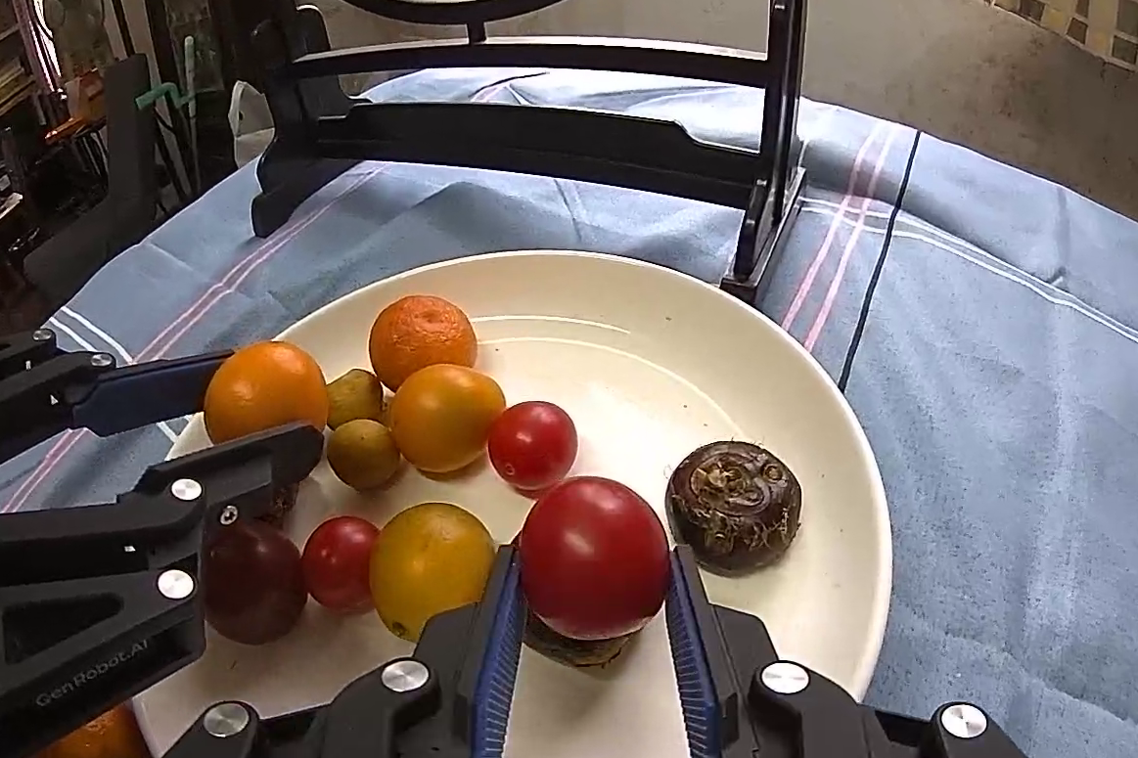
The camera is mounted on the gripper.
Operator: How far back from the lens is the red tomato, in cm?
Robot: About 10.9 cm
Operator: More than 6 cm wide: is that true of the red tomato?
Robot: No
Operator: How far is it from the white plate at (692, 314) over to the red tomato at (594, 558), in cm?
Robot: About 14.5 cm
